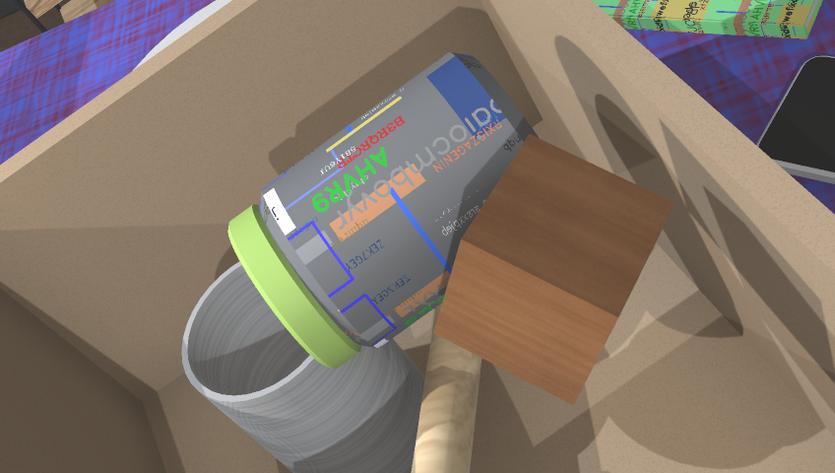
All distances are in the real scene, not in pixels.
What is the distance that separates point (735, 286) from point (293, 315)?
0.18 metres

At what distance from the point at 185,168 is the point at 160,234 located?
4.0 centimetres

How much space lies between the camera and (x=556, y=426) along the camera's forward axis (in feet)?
1.73

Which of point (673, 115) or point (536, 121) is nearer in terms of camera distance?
point (673, 115)

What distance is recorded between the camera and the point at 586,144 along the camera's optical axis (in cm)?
56.5

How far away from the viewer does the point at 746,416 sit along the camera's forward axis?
1.612ft

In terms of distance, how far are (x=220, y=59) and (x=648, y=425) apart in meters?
0.26

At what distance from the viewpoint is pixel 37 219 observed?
21.63 inches

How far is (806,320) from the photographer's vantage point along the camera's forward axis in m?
0.39

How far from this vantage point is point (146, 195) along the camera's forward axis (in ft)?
1.86

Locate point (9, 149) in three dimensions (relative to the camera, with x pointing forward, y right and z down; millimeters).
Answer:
(868, -307, -65)

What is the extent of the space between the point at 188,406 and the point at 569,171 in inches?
13.04

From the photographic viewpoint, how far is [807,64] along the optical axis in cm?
58.1

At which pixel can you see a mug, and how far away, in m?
(309, 402), 0.487 m

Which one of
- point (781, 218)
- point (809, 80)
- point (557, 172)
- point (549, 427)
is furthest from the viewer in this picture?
point (809, 80)

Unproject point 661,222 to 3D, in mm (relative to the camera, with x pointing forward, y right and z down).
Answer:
(367, 78, -5)

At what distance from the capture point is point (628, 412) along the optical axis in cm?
51.6

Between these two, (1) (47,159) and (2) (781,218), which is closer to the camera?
(2) (781,218)

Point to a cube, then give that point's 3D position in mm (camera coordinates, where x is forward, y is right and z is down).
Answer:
[549,267], at (350, 40, 9)
